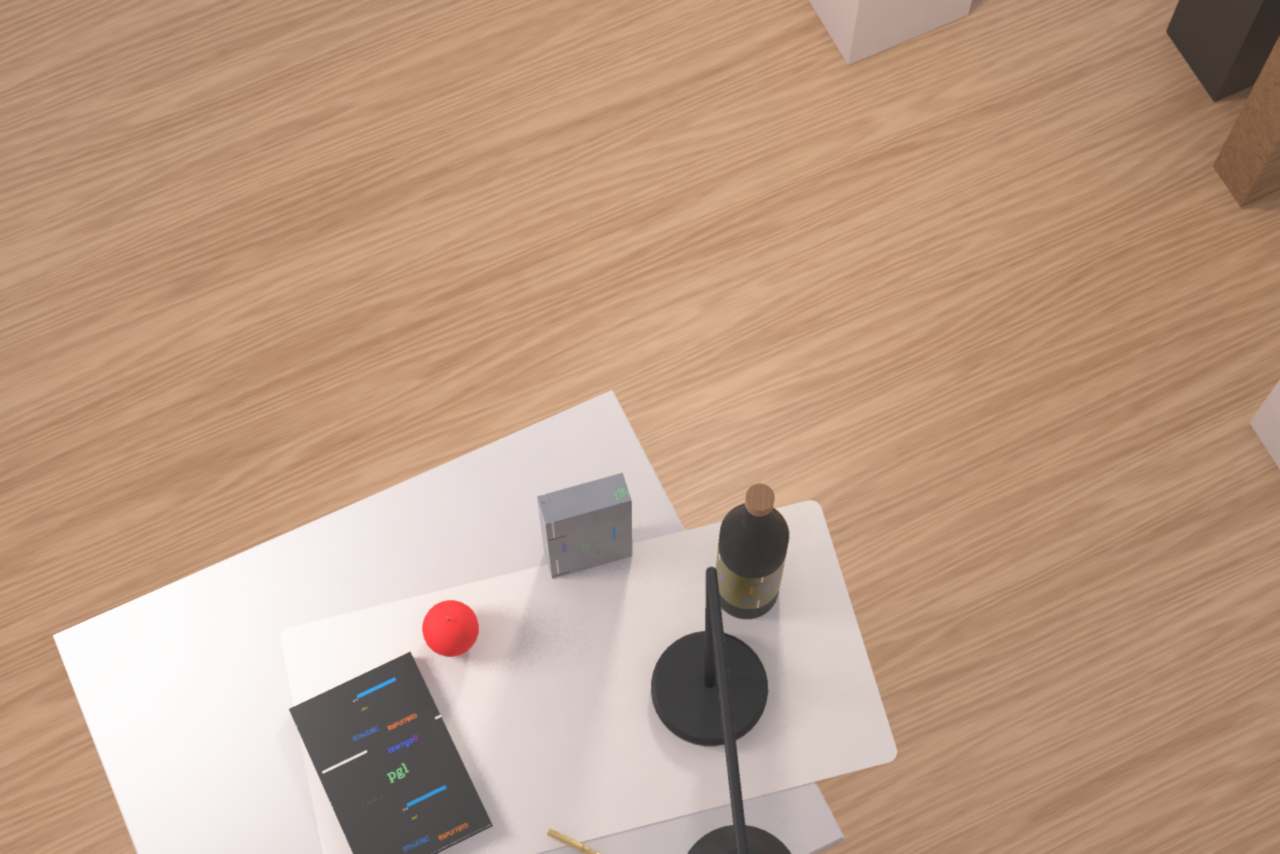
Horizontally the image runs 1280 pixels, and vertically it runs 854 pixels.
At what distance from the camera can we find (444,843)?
7.420ft

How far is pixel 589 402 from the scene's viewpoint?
2483 mm

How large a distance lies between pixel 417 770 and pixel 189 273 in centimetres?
139.4

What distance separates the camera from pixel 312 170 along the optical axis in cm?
349.9

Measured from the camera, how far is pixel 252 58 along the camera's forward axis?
3.58 m

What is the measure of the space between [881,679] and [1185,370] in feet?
2.42

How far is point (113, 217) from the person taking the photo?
11.366ft

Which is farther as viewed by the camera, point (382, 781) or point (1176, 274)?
point (1176, 274)

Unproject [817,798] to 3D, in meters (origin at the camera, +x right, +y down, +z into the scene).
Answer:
(0.199, 0.416, 2.297)

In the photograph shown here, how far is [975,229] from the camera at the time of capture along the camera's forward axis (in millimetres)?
3455

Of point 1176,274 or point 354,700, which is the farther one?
point 1176,274

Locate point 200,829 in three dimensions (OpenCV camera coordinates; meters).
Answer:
(-0.489, 0.448, 2.283)

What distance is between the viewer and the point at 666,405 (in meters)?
3.33

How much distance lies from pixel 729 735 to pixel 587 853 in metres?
0.33

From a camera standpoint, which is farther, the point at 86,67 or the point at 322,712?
the point at 86,67

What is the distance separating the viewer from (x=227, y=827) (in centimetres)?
228.4

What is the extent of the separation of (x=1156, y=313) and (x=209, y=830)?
1850 millimetres
